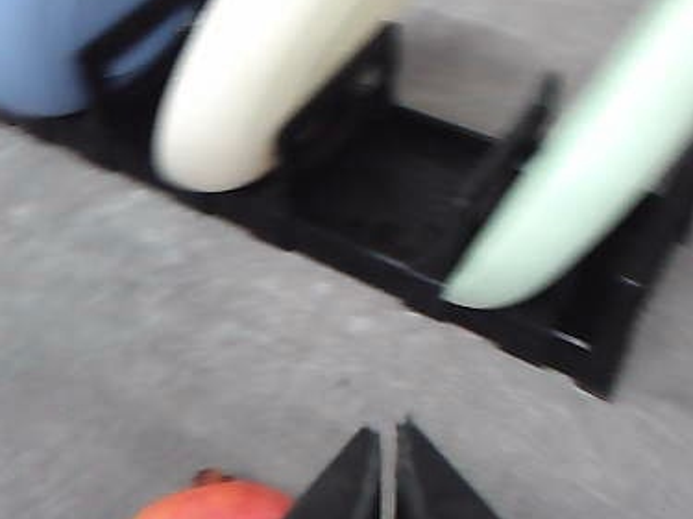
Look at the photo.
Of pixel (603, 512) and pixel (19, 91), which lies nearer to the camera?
Pixel (603, 512) is in front.

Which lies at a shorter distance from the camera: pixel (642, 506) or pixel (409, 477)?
That would be pixel (409, 477).

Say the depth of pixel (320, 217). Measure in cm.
About 43.7 centimetres.

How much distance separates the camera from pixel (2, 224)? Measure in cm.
Estimated at 45.9 centimetres.

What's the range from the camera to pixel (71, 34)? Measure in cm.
Depth: 40.2 centimetres.

